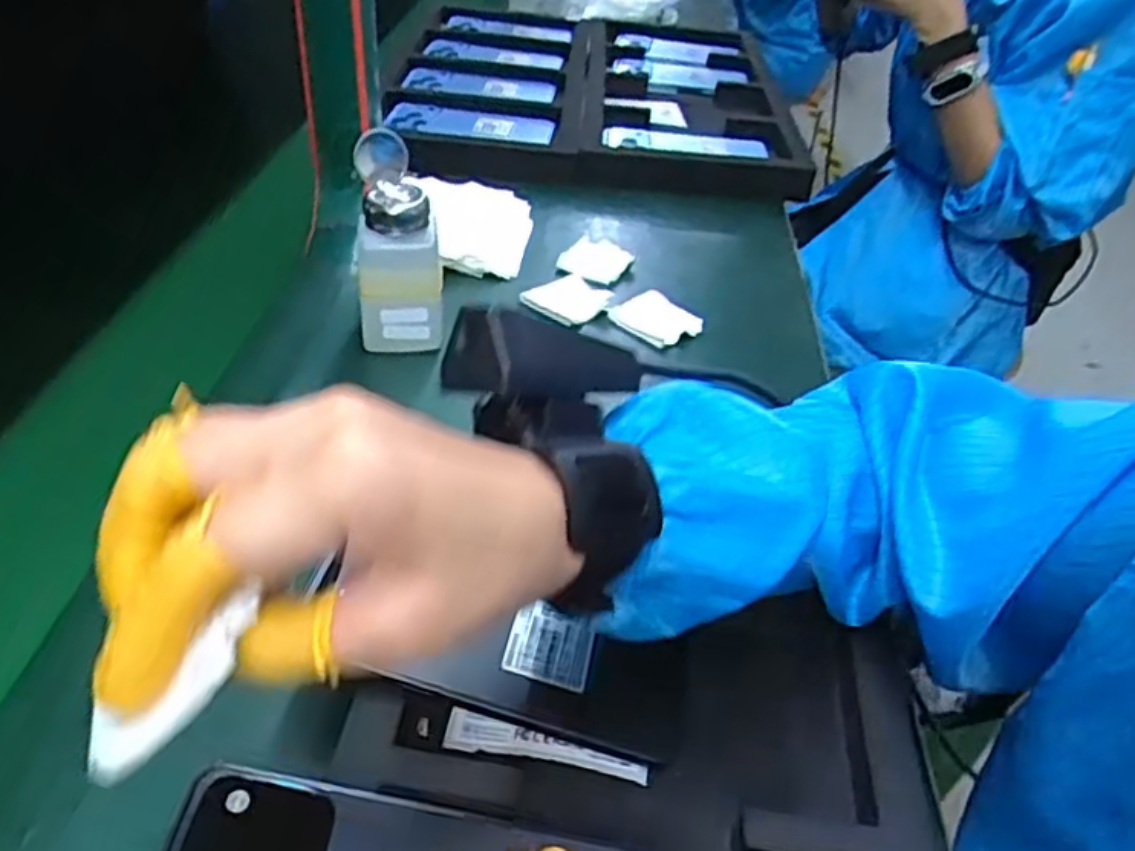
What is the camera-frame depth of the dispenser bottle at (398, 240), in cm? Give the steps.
Edge pixels: (392, 130), (399, 354)
True size across the line of sight ≈ 14.4 cm
Size in pixels = √((399 - 392)² + (354 - 130)²) = 224 px
Focal length ≈ 860 px
Depth = focal length × true size / size in pixels = 860 × 14.4 / 224 = 55.3 cm
